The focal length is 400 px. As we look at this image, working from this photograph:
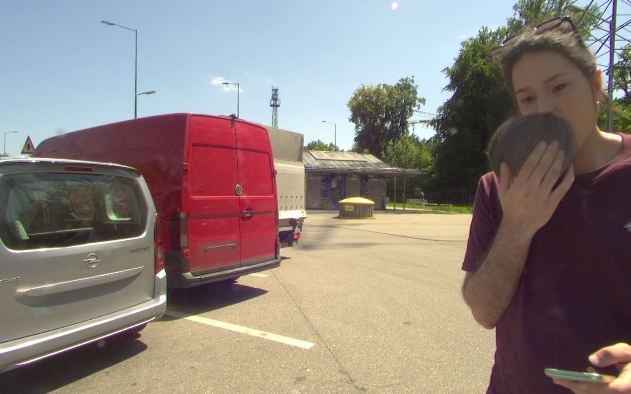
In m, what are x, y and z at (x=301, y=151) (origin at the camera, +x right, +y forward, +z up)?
(-0.35, 9.60, 1.06)

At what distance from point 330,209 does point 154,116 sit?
23001 mm

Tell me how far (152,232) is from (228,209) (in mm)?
1506

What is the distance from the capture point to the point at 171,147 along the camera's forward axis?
5.02 metres

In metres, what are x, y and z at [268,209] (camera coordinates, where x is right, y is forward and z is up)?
(-0.72, 6.02, -0.18)

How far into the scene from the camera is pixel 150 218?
3848 mm

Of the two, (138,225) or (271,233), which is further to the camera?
(271,233)

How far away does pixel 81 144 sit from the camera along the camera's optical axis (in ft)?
20.9

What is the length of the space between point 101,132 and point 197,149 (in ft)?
6.82

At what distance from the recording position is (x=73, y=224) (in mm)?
3284

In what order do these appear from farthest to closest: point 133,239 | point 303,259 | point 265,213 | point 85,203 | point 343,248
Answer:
point 343,248 → point 303,259 → point 265,213 → point 133,239 → point 85,203

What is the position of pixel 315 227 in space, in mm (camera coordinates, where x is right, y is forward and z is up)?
(-23, 17444, -1303)

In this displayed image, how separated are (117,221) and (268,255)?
271 cm

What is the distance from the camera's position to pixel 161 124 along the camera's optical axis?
5177mm

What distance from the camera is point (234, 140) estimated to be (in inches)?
217

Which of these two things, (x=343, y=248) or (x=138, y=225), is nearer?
(x=138, y=225)

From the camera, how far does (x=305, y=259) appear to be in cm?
935

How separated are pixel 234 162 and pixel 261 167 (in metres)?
0.58

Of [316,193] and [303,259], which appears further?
[316,193]

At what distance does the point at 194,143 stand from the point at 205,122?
34 cm

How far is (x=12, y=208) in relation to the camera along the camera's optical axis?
297 centimetres

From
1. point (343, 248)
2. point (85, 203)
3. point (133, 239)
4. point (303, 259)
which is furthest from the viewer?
point (343, 248)

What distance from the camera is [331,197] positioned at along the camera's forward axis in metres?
29.6
